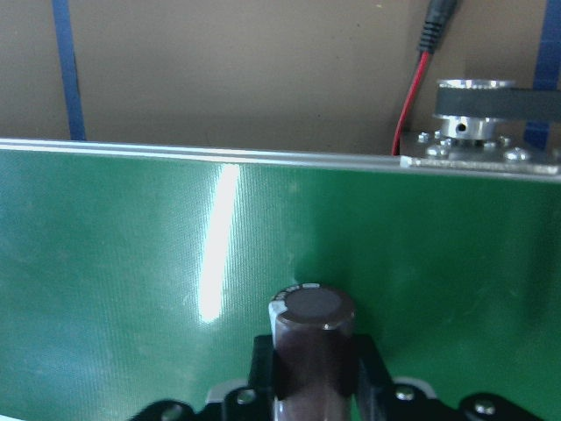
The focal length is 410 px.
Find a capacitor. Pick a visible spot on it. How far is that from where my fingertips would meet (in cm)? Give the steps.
Where the fingertips would meet: at (313, 360), depth ≈ 16.0 cm
Capacitor: at (312, 315), depth ≈ 13.7 cm
Ahead = object depth − fingertip depth = 13.7 − 16.0 = -2.3 cm
Right of the fingertips ≈ -0.2 cm
Down from the fingertips ≈ -2.4 cm
Total distance = √(ahead² + right² + down²) = √((-2.3)² + (-0.2)² + (-2.4)²) = 3.3 cm
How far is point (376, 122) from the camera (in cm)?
19.7
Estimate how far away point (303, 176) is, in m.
0.140
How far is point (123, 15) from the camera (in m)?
0.212
